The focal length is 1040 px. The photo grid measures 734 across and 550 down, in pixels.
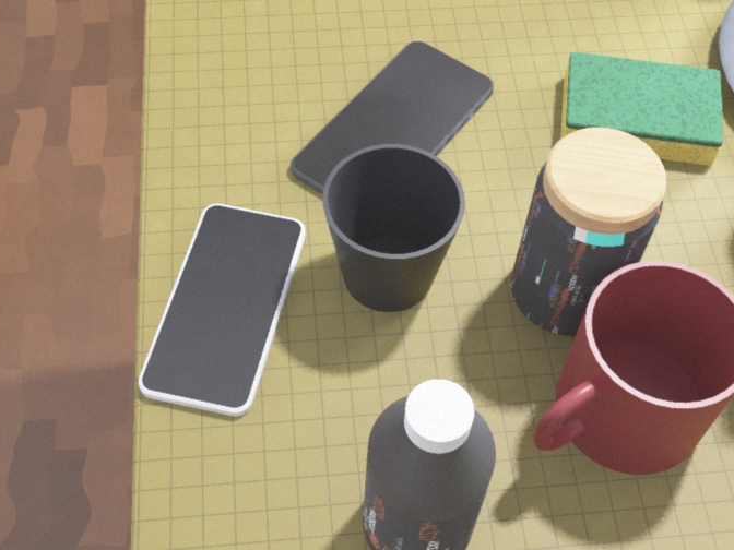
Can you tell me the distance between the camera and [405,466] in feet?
1.553

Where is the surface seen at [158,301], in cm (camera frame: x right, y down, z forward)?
(-13.0, 1.7, 65.5)

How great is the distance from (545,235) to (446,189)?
0.075 meters

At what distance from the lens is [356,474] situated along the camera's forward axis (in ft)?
1.956

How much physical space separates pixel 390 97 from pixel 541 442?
0.293 m

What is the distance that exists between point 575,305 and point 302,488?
19.1 cm

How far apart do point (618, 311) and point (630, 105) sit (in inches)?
7.09

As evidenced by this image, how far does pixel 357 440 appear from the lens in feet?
1.993

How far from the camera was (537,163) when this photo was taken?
72.3cm

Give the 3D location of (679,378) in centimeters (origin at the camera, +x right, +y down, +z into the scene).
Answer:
(19.0, 6.3, 63.0)

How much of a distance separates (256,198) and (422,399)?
28.0 centimetres

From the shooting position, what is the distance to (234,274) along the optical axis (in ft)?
2.156

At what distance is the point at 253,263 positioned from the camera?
2.172 feet

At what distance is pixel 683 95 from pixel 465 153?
0.158 metres

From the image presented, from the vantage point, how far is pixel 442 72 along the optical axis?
29.72 inches

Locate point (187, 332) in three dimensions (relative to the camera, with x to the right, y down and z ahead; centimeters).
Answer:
(-10.9, 3.5, 63.4)

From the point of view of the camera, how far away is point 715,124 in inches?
28.01

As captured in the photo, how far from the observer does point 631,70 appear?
0.737 m
